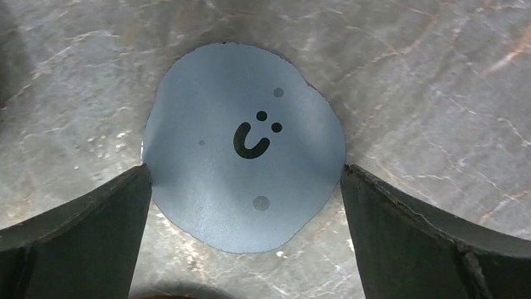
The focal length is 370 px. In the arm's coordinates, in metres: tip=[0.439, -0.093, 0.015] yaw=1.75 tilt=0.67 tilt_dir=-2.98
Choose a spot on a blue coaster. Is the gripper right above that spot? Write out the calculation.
Blue coaster: pixel (243, 142)
Where the gripper would land: (244, 171)
Offset right in the picture ≈ 0.000 m
Offset up in the picture ≈ 0.011 m
Picture right, in the arm's axes = (cos(yaw), sin(yaw)) = (cos(1.75), sin(1.75)) = (-0.178, 0.984)
Picture up, in the arm's axes = (-sin(yaw), cos(yaw)) = (-0.984, -0.178)
Move = offset right * picture right + offset up * picture up = 0.000 * (-0.178, 0.984) + 0.011 * (-0.984, -0.178) = (-0.011, -0.002) m
New position = tip + move = (0.439, -0.093) + (-0.011, -0.002) = (0.428, -0.095) m
Length of the move = sqrt((-0.011)^2 + (-0.002)^2) = 0.011 m
Lined up (within 0.02 m)? 0.011 < 0.02, so yes
